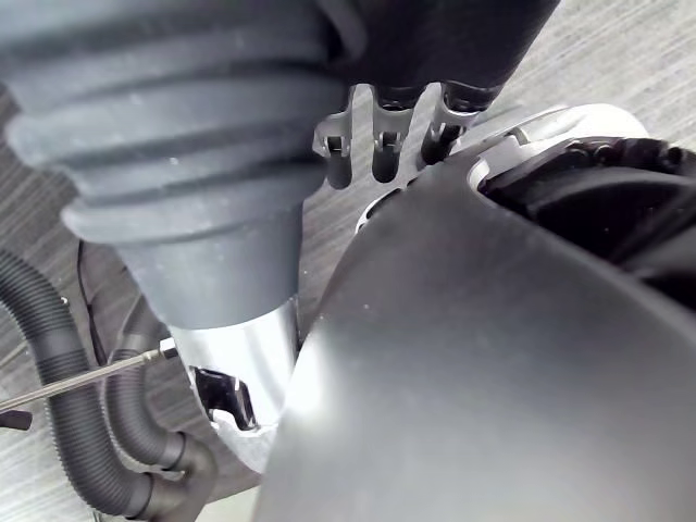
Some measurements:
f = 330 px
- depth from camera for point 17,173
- 73.5 cm.
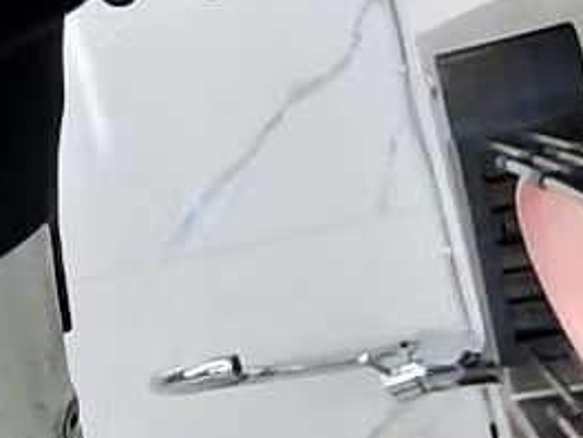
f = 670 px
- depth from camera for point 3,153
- 5.9 cm.
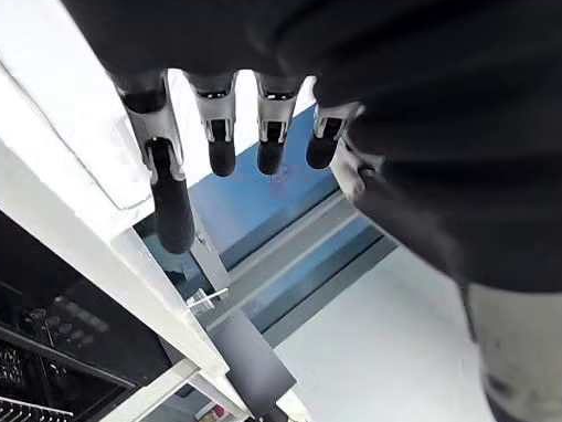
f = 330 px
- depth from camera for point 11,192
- 21.6 cm.
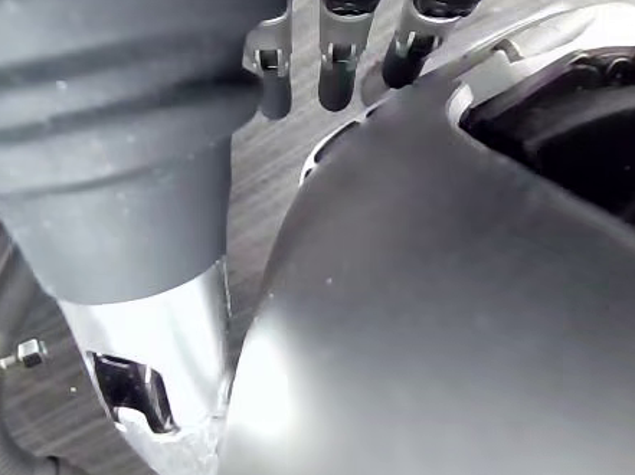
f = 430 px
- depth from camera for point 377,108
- 15.4 cm.
